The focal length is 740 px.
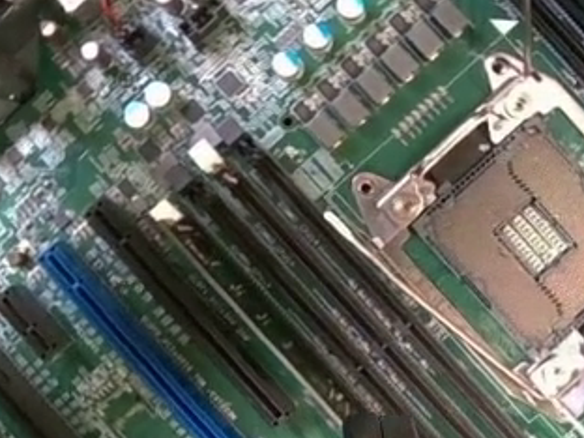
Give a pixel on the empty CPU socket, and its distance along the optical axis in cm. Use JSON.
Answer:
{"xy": [534, 231], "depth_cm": 22.9}

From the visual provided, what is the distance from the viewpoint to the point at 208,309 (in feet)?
0.769

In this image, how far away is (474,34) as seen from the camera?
0.759ft

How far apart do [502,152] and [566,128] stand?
0.073 feet

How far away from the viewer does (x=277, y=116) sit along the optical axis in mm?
237

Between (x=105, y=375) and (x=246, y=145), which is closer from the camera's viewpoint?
(x=246, y=145)

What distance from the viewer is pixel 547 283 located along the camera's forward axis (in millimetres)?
228

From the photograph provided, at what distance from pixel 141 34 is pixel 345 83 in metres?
0.064

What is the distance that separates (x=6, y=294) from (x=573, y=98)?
19.0cm

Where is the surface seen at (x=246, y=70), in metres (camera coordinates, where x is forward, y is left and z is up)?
(0.238, 0.014, 0.048)

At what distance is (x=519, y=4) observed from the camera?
227mm

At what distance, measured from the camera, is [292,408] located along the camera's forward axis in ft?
0.761

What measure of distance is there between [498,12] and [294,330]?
0.393 ft

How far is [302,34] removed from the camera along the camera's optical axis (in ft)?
0.773

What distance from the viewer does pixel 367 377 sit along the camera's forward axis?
0.757ft

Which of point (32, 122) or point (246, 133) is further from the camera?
point (32, 122)

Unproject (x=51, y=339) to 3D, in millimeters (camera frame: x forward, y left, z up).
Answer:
(234, 75, -38)
